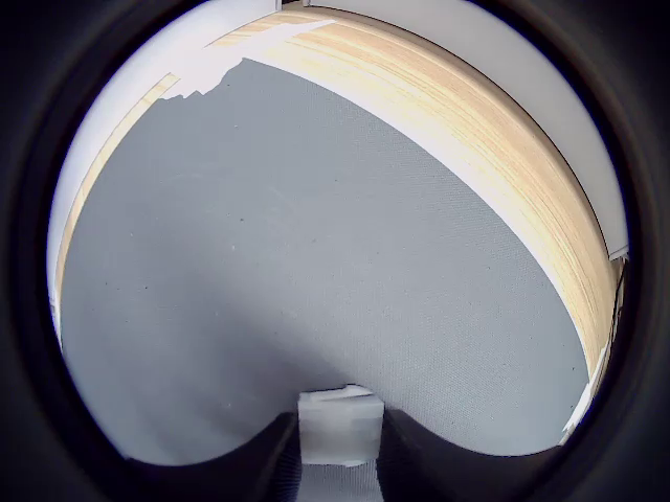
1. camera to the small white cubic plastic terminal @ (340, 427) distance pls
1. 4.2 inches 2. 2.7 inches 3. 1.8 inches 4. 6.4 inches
2. 2.7 inches
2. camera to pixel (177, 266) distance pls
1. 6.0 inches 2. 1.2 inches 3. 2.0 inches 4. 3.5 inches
4. 3.5 inches
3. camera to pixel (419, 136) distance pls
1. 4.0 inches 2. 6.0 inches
1. 4.0 inches
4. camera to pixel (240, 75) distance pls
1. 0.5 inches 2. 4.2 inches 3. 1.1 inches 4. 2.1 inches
2. 4.2 inches
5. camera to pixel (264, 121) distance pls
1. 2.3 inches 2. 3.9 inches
2. 3.9 inches
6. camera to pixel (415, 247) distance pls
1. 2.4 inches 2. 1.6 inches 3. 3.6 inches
3. 3.6 inches
